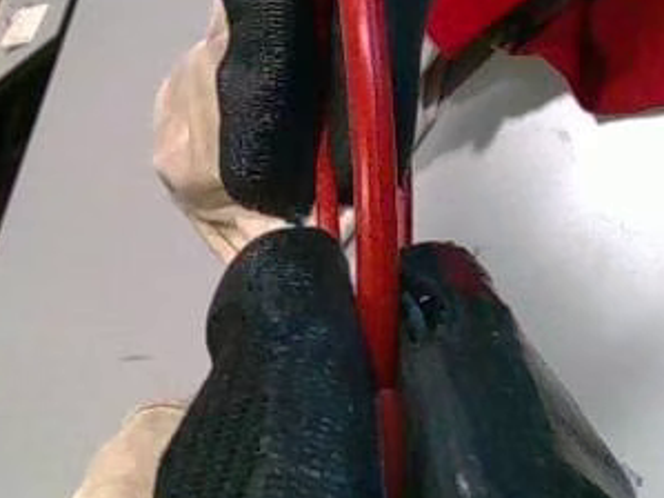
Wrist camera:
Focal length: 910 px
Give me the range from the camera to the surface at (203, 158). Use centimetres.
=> 50.6 centimetres.
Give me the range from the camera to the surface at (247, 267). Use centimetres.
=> 8.3 centimetres.
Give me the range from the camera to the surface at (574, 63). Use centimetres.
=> 36.6 centimetres.
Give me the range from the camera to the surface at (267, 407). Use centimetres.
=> 6.6 centimetres.
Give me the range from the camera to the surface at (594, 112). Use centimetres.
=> 36.1 centimetres.
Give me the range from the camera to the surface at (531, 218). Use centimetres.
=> 36.6 centimetres.
